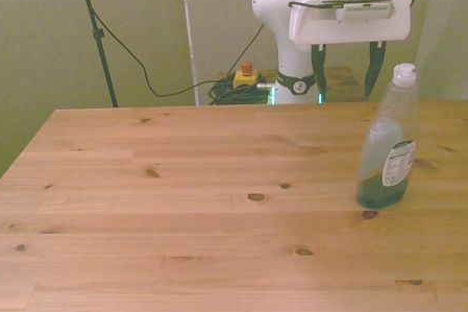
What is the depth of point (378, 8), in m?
0.66
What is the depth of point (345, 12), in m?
0.66
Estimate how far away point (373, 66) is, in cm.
70.2
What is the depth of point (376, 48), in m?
0.69
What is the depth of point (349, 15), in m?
0.66
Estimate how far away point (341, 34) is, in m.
0.67
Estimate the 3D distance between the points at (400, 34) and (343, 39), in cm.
9.7
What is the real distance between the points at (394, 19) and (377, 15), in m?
0.03
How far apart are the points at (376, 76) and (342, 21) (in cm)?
11.9
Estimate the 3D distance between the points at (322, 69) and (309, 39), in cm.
6.0
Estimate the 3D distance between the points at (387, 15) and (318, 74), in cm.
14.3
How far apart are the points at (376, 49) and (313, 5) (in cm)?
13.7
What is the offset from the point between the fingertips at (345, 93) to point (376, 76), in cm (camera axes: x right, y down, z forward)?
4.9, -2.7, -1.8
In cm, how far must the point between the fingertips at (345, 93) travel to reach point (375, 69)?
6.4
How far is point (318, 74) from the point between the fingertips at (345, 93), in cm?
6.7
